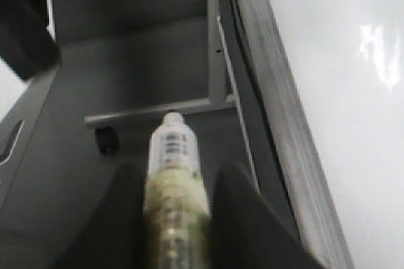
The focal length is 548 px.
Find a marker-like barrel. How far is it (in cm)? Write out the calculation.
Position in the image: (176, 186)
Edge pixels: (145, 226), (209, 223)
Size in pixels = √((209 − 145)² + (226 − 223)²) = 64 px
True size ≈ 1.1 cm
Depth = focal length × true size / size in pixels = 548 × 1.1 / 64 = 9.4 cm
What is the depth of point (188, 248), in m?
0.090
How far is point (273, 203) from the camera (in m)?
0.278
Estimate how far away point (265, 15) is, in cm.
33.2
